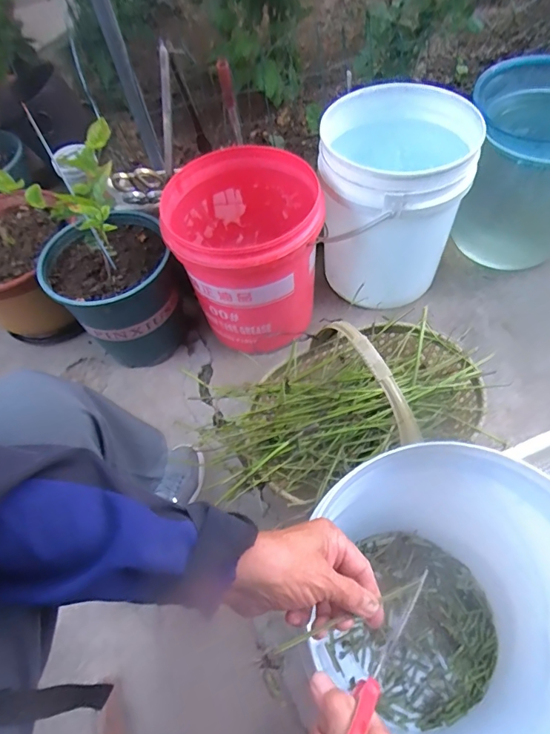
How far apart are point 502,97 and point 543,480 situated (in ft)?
2.90

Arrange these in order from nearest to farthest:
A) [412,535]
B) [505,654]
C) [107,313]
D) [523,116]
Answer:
1. [505,654]
2. [412,535]
3. [107,313]
4. [523,116]

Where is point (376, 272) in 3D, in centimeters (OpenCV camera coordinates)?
(21.8, -20.3, 96.5)

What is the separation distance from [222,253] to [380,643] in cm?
66.5

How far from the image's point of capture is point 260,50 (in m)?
1.27

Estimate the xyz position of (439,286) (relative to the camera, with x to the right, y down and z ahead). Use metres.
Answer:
(0.400, -0.195, 1.089)

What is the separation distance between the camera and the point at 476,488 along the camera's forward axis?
563 millimetres

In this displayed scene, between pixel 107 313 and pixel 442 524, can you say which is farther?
pixel 107 313

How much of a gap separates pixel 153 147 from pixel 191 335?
602mm

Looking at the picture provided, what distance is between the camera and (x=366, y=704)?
0.993ft

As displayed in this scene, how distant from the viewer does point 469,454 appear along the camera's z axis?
50.2 cm

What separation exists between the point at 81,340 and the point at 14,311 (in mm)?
156

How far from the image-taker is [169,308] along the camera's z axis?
0.94 meters

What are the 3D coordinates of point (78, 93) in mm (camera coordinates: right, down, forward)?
(-624, -866, 1422)

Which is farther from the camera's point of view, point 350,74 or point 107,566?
point 350,74

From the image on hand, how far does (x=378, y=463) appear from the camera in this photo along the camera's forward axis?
50.2 cm

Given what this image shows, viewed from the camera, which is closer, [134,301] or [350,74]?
[134,301]

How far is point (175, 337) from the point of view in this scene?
1.07 meters

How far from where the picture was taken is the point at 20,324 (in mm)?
1045

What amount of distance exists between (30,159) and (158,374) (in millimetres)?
769

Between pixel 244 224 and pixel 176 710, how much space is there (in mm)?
1819

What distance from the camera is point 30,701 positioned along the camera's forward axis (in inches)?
15.72

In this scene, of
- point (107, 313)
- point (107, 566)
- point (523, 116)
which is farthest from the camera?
point (523, 116)
